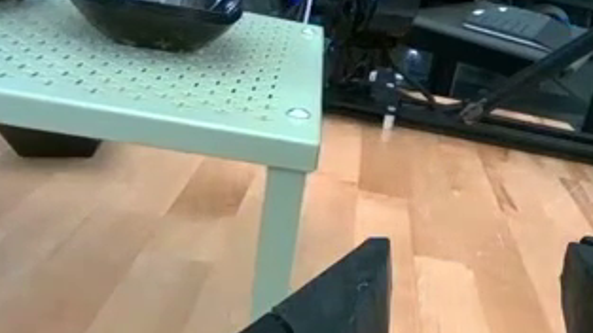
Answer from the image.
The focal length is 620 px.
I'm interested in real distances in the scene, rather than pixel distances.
Distance (the spot at pixel 442,91, the spot at pixel 131,8) = 86.6 cm
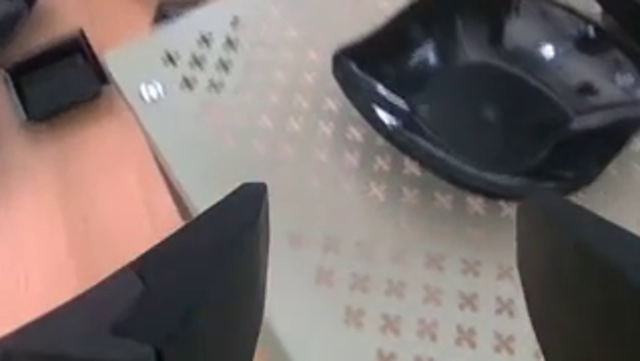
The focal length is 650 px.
Distance (the spot at pixel 75,81, the spot at pixel 171,153) = 24.4 cm
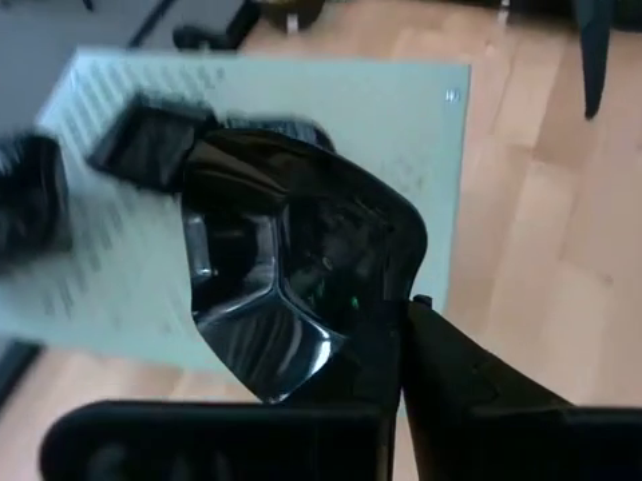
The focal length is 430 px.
Distance (the spot at pixel 30,123, the spot at pixel 372,163) = 212.6 cm
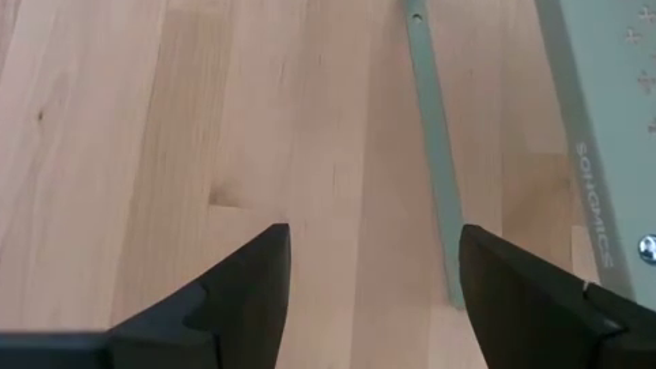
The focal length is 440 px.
Distance (the spot at pixel 385,323, the spot at pixel 325,264) = 5.1 cm
